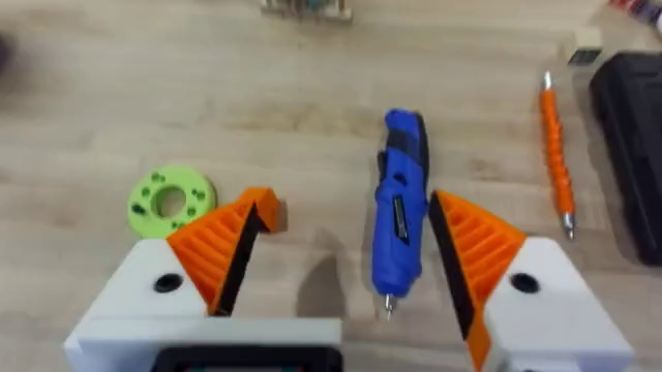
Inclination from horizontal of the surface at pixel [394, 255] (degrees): 7 deg
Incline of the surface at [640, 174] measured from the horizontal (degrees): 90 deg
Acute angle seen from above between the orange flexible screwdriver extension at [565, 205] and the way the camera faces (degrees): 10 deg
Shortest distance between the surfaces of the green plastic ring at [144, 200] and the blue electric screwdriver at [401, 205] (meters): 0.17 m
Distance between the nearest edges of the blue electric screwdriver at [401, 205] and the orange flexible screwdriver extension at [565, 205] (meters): 0.14 m
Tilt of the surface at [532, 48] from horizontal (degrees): 0 deg
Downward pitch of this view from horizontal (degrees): 68 deg
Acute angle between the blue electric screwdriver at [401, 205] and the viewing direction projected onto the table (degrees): 11 deg
